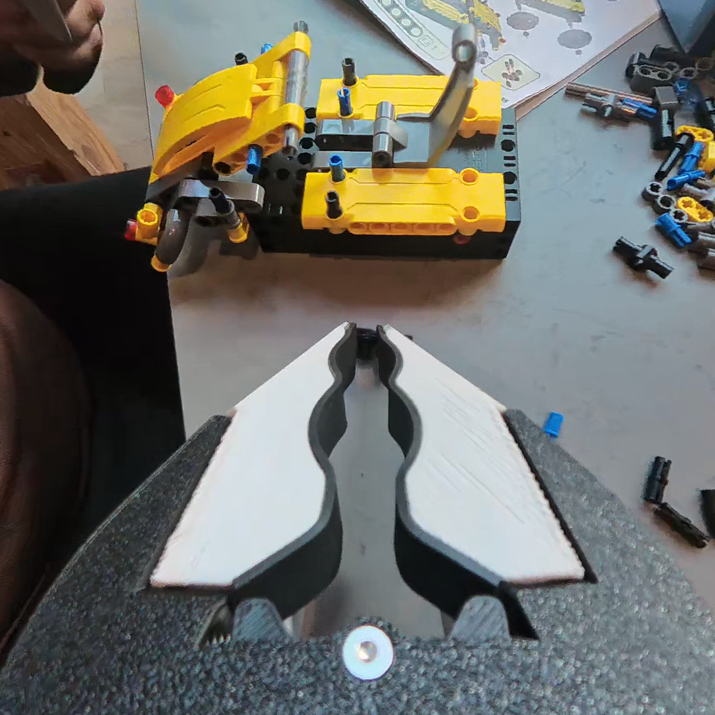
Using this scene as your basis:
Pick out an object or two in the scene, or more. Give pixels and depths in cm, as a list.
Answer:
- yellow brick vehicle [336, 159]: 15.9 cm

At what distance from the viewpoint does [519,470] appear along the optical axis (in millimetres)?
80

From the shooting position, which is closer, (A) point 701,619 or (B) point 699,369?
(A) point 701,619

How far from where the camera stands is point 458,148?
176 millimetres

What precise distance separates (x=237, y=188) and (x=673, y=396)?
18.0 cm

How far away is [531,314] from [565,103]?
0.381ft

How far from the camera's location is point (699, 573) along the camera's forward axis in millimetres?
136

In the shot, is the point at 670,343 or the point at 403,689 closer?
the point at 403,689

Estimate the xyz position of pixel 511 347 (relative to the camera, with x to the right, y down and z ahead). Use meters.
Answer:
(0.061, -0.003, 0.170)

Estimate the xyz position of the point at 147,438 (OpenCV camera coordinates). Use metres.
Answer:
(-0.137, 0.055, 0.287)

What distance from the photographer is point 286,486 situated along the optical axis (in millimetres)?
78

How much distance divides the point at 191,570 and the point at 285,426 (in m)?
0.034

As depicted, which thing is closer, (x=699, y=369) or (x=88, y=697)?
(x=88, y=697)

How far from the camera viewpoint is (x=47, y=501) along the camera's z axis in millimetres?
244

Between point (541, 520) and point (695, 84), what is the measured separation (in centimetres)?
24.2

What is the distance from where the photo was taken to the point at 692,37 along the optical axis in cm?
20.9

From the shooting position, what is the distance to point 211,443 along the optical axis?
3.47 inches

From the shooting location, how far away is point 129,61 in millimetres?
1273
